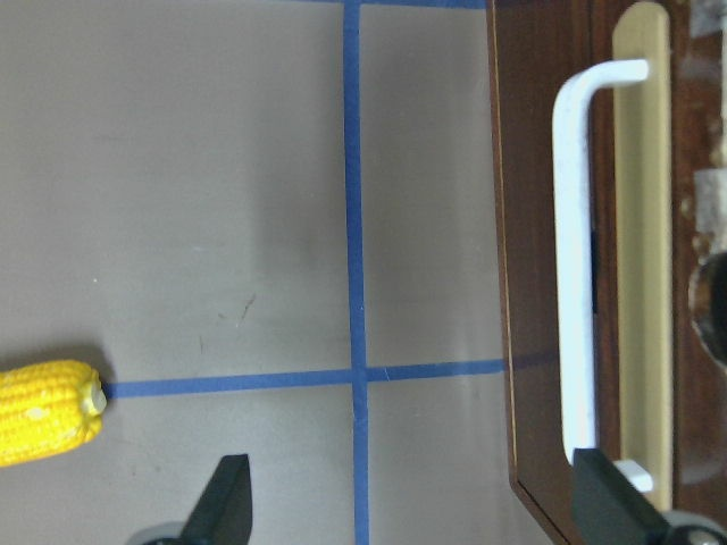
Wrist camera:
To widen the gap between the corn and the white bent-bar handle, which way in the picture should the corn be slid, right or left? left
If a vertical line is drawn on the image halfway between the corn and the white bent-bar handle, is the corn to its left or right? left
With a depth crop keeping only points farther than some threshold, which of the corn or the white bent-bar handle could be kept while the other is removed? the corn
